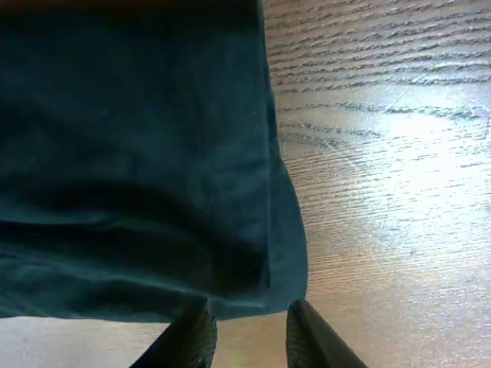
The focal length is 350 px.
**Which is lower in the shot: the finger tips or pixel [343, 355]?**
In the shot, pixel [343, 355] appears lower than the finger tips.

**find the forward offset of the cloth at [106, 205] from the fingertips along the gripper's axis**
Around 51 millimeters forward.

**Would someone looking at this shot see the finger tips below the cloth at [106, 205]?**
Yes.

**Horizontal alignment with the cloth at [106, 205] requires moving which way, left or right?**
It's left for the cloth at [106, 205].

